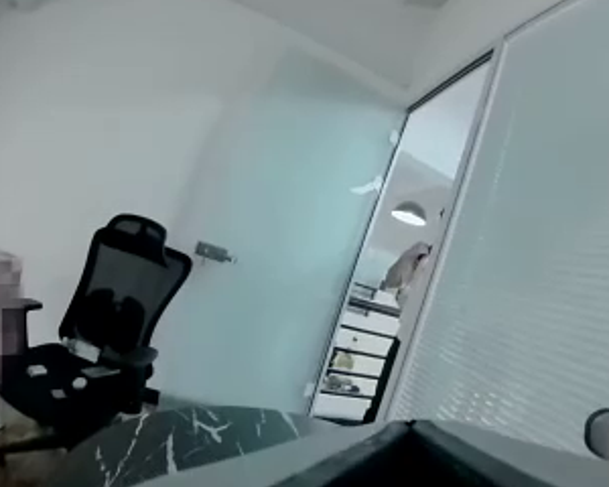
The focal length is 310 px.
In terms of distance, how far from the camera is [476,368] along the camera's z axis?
2.255 ft

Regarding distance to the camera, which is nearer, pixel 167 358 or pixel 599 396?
pixel 599 396

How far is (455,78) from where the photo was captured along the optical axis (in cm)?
153.2

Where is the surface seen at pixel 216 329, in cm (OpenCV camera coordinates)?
(-53.9, 49.8, 185.0)

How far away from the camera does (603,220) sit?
18.13 inches

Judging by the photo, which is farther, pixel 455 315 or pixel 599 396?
pixel 455 315

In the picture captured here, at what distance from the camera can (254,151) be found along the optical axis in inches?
75.50

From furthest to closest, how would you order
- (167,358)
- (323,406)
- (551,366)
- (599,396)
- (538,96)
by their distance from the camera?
(323,406) > (167,358) > (538,96) > (551,366) > (599,396)

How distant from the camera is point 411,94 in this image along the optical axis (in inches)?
82.19

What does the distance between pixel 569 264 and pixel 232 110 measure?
1934 mm

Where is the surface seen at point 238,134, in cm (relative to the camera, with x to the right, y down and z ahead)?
(-41.4, -65.0, 190.6)

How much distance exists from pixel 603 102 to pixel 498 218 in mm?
464

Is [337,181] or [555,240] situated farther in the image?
[337,181]

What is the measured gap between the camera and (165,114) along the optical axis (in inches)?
72.79

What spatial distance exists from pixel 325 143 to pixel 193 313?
1312 millimetres

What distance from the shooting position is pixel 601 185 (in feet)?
1.599

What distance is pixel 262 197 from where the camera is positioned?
1.918m

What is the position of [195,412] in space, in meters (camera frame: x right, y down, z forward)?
(-0.278, 0.387, 0.689)

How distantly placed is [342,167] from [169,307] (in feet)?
4.425

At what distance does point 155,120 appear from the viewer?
184.0cm

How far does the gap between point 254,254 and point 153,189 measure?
700 mm

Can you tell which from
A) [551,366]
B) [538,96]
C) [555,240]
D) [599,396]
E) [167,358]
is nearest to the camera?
[599,396]

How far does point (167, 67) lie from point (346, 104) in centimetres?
115.8
